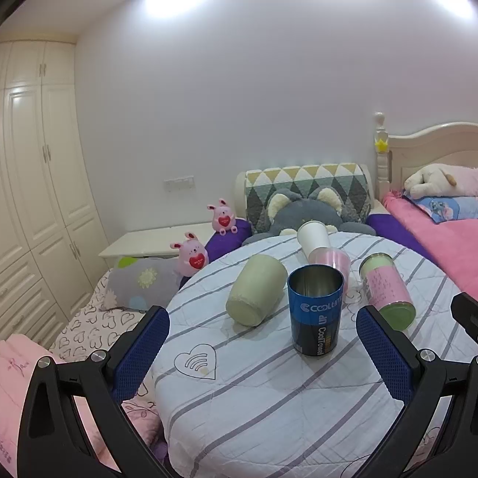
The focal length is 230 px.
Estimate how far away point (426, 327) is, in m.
0.253
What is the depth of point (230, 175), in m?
1.350
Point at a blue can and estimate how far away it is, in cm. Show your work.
Position in the image: (316, 286)
Endpoints: (289, 310), (341, 310)
Apparent size = 341 - 289 = 52 px
Physical size ≈ 5.9 cm
Distance = focal length * physical size / apparent size = 230 * 5.9 / 52 = 26.1 cm
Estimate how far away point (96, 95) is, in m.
1.130
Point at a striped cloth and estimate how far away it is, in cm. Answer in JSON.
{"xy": [244, 407], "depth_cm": 20.9}
